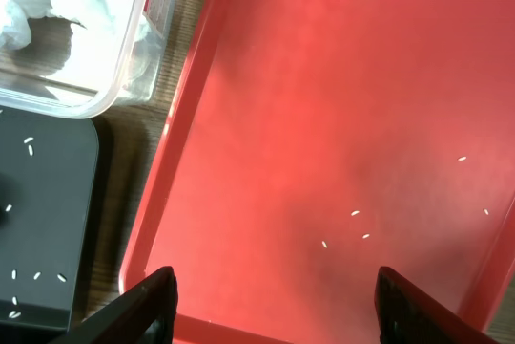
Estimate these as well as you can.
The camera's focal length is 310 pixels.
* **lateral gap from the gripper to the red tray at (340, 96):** Right 0.05 metres
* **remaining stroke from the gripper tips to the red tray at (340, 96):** 0.16 metres
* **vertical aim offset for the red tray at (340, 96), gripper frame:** Up 0.02 metres
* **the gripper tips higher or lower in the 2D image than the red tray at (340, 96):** Lower
